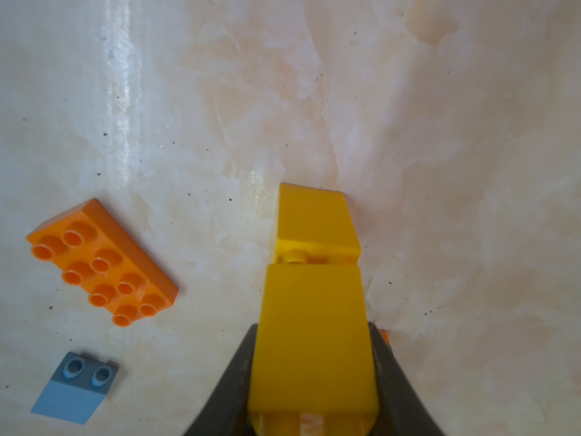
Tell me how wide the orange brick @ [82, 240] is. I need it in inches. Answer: 1.3 in.
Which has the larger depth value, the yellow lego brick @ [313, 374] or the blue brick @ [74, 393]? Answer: The blue brick.
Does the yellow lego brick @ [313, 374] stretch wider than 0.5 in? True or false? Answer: True.
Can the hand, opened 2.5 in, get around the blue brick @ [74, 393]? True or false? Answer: True.
